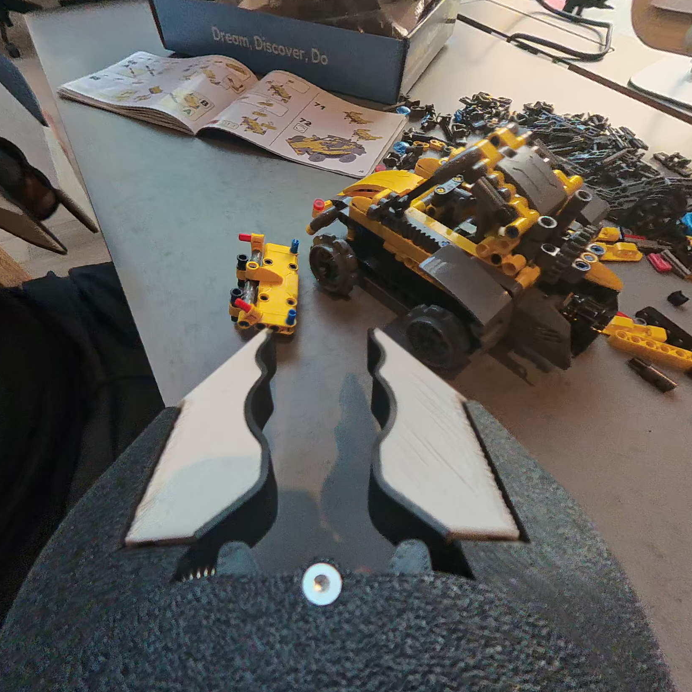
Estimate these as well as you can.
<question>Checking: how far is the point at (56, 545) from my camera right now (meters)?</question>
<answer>0.055 m.</answer>
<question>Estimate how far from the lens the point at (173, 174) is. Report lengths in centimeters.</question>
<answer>30.4 cm.</answer>
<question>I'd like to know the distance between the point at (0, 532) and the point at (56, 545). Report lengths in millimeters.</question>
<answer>190 mm.</answer>
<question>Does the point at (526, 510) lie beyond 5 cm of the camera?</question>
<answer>Yes.</answer>
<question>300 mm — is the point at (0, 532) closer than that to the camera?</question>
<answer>Yes.</answer>
